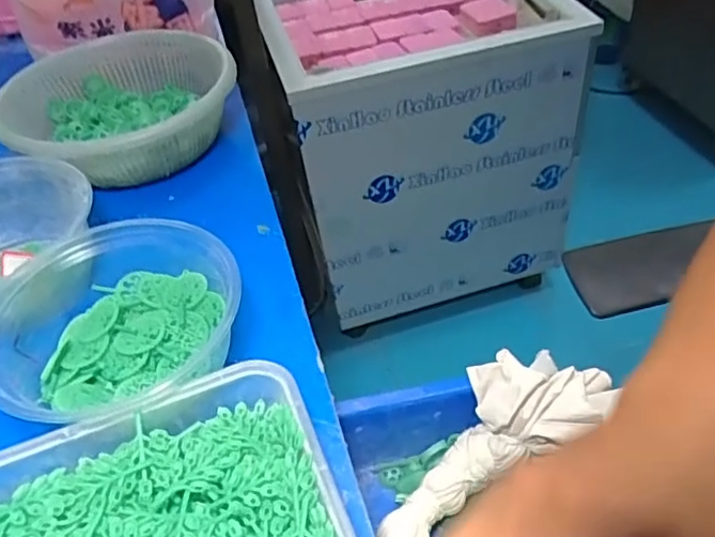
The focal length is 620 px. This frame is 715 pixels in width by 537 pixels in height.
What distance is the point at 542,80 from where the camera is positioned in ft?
3.270

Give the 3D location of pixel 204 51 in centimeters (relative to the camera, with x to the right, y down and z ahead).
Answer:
(-13.2, -18.8, 56.8)

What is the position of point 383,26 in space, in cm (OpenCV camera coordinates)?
(4.8, -41.5, 109.5)

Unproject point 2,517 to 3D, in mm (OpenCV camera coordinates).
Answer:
(-162, 115, 290)

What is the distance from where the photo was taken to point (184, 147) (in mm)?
502

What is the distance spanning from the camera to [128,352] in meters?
0.349

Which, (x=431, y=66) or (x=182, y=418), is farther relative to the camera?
(x=431, y=66)

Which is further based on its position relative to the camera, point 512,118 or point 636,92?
point 636,92

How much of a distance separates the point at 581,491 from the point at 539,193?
104.3 centimetres

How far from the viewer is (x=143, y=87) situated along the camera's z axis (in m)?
0.595

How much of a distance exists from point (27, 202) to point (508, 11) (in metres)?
0.876

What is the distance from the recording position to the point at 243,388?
31.5 centimetres

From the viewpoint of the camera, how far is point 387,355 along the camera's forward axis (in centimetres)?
135.9

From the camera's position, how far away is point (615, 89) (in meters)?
1.945

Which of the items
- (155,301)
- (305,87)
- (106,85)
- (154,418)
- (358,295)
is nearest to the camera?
(154,418)

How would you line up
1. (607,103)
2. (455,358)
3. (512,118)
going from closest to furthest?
(512,118) < (455,358) < (607,103)

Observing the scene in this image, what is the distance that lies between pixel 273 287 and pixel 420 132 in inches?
26.04

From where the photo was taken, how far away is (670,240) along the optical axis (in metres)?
0.482

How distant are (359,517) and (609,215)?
1284 mm

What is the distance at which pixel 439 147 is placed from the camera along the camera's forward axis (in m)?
1.053

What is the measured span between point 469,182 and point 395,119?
0.211 m

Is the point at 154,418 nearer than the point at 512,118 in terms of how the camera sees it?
Yes

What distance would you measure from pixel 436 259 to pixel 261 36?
0.513 metres
